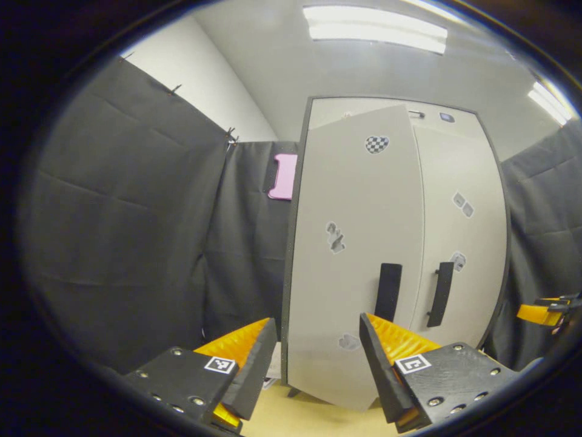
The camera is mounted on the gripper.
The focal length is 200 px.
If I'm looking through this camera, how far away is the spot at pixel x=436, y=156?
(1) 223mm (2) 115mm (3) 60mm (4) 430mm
4
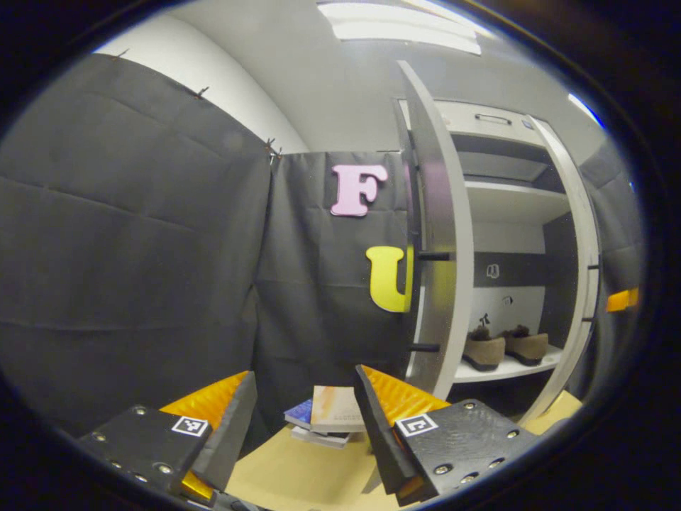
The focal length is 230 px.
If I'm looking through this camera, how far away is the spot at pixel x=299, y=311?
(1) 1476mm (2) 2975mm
1
